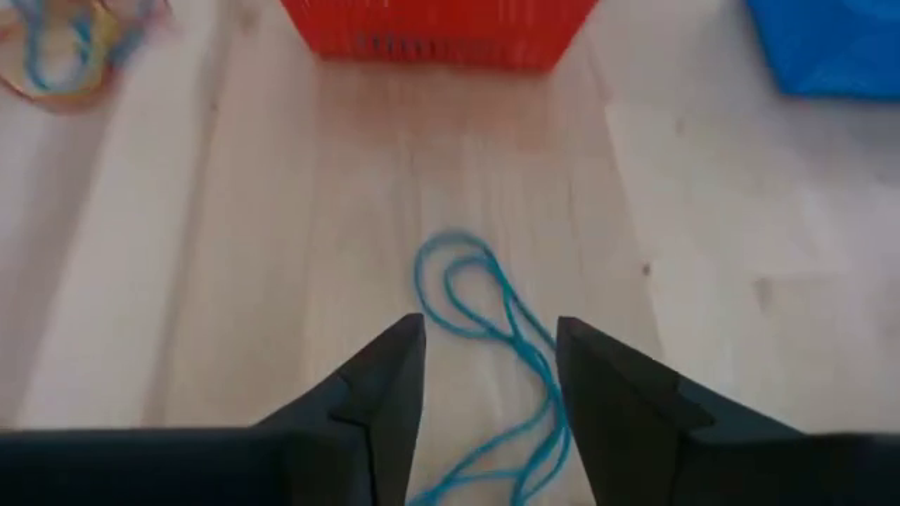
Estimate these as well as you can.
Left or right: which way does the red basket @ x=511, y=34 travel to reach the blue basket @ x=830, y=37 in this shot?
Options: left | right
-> right
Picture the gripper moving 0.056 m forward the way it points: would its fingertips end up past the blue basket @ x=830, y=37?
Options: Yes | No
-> No
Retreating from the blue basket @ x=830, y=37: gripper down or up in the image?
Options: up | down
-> down
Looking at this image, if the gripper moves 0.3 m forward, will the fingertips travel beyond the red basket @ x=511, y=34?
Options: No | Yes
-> Yes
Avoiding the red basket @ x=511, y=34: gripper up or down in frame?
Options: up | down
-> down
